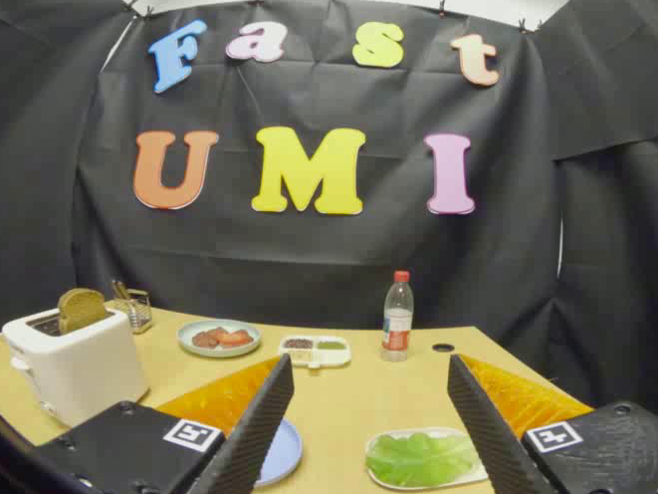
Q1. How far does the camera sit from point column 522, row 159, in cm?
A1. 95.0 centimeters, roughly.

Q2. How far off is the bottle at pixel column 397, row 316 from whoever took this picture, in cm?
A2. I'd say 65.8 centimeters.

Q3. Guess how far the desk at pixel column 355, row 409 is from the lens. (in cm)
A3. Close to 46.4 centimeters.

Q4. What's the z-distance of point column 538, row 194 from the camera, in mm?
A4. 943 millimeters, roughly.

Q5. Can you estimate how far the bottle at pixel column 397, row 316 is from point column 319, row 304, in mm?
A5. Somewhere around 411 millimeters.

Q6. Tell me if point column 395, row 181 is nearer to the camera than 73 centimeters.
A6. No.

